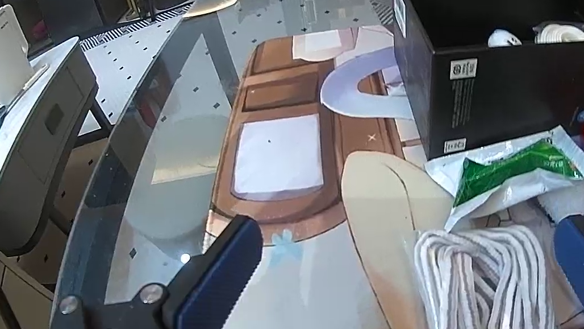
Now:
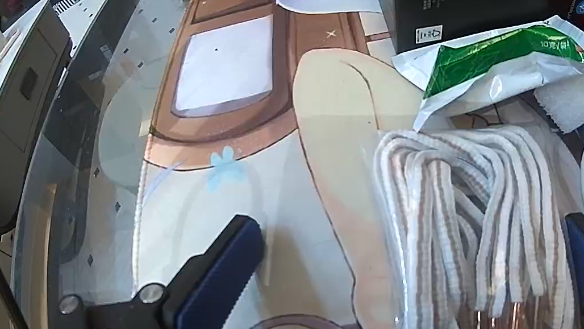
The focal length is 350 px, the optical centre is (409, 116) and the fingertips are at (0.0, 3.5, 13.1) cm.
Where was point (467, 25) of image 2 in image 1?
[486, 137]
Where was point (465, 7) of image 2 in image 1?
[486, 124]
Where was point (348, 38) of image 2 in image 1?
[386, 142]
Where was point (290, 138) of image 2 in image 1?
[341, 227]
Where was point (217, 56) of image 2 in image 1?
[270, 146]
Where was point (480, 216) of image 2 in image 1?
[492, 293]
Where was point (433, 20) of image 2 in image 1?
[459, 134]
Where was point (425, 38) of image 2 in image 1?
[451, 148]
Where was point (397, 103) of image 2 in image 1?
[429, 203]
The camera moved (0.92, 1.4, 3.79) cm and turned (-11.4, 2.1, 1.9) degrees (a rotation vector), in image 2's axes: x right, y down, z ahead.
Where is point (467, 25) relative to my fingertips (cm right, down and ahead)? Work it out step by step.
Same point in image 1: (486, 137)
Lens distortion: too large to triangulate
Depth ≈ 15.7 cm
Right of the camera ≈ 2.7 cm
Down from the camera ≈ -4.2 cm
From the fingertips = (right, down, depth) - fingertips = (2.7, -4.2, 15.7) - (0.0, 3.5, 13.1) = (2.7, -7.7, 2.6) cm
Between the fingers? no
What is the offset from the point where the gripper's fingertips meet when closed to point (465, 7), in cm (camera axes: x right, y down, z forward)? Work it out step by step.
Same point in image 1: (486, 124)
Lens distortion: too large to triangulate
Depth ≈ 14.8 cm
Right of the camera ≈ 2.5 cm
Down from the camera ≈ -4.8 cm
From the fingertips = (right, down, depth) - fingertips = (2.5, -4.8, 14.8) - (0.0, 3.5, 13.1) = (2.5, -8.3, 1.7) cm
Between the fingers? no
